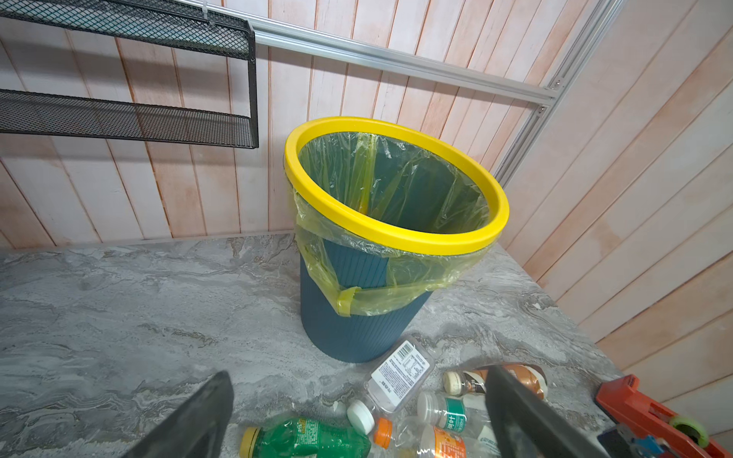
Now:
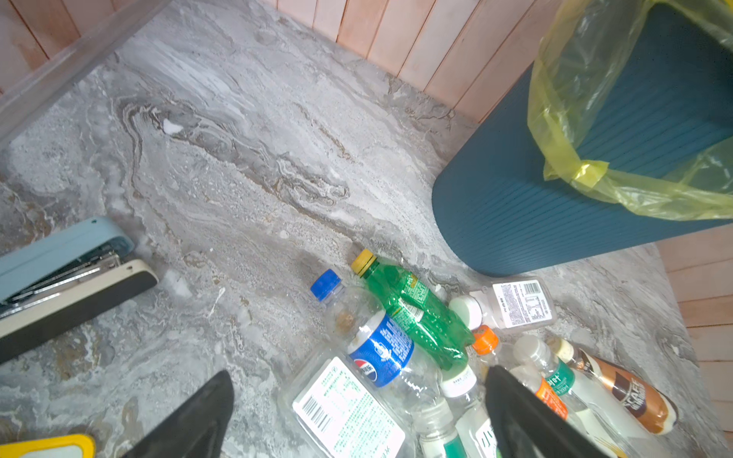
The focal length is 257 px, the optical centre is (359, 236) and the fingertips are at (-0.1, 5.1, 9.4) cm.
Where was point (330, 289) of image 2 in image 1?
out of view
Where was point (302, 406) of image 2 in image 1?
out of view
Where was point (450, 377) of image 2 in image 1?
out of view
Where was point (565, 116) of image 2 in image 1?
[320, 266]
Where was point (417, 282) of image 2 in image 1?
[306, 424]
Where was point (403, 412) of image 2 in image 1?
out of view
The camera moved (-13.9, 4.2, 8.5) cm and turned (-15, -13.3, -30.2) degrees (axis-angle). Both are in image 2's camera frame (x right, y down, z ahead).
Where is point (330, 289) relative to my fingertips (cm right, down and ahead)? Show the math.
In image 1: out of view, so can't triangulate
Depth by eye ≈ 25.9 cm
Right of the camera ≈ -2.8 cm
Down from the camera ≈ 5.0 cm
From the fingertips = (right, down, depth) - fingertips = (-2.8, 5.0, 25.9) - (-0.1, 5.1, 9.4) = (-2.7, -0.1, 16.5) cm
Would closing now pinch that exact spot? no
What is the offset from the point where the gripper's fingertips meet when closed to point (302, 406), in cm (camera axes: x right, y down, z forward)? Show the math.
In image 1: out of view, so can't triangulate
Depth by eye ≈ 21.4 cm
Right of the camera ≈ -4.7 cm
Down from the camera ≈ 13.2 cm
From the fingertips = (right, down, depth) - fingertips = (-4.7, 13.2, 21.4) - (-0.1, 5.1, 9.4) = (-4.6, 8.1, 12.0) cm
Would closing now pinch that exact spot? no
